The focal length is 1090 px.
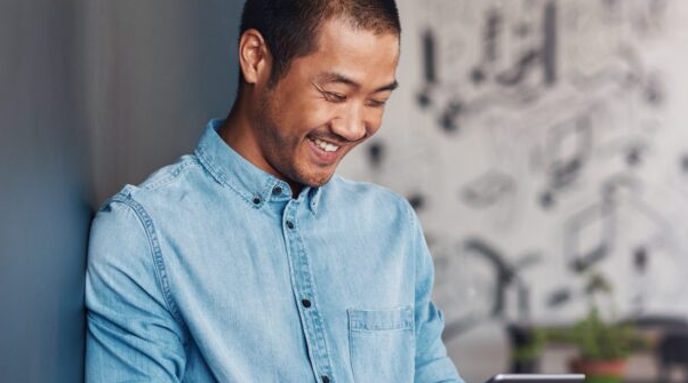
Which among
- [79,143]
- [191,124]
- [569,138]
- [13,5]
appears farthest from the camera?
[569,138]

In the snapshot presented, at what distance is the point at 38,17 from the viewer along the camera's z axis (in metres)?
1.14

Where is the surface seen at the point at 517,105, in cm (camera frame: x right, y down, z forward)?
(134, -66, 838)

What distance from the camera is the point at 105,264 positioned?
1.36 metres

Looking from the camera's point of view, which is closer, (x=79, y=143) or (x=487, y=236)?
(x=79, y=143)

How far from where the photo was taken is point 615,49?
8322mm

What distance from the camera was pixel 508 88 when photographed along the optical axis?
8373 mm

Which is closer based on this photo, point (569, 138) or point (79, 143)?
point (79, 143)

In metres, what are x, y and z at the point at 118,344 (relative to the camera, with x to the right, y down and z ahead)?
(-0.28, 0.19, 1.37)

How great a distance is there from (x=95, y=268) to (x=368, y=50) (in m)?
0.44

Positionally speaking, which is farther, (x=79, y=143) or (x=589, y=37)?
(x=589, y=37)

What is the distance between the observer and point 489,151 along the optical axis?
8.37 m

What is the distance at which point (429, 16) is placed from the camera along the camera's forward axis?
27.7ft

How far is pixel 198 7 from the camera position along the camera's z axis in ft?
6.81

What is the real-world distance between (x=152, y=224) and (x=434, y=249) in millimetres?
6963

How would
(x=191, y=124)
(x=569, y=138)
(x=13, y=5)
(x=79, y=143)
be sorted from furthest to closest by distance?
1. (x=569, y=138)
2. (x=191, y=124)
3. (x=79, y=143)
4. (x=13, y=5)

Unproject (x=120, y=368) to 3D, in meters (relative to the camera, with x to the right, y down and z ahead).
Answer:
(-0.28, 0.22, 1.36)

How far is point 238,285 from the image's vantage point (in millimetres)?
1425

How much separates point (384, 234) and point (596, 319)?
103 inches

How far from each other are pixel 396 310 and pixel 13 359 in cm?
63

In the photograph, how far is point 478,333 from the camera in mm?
8228

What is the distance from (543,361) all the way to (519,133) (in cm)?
177

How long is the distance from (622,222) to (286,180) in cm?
701
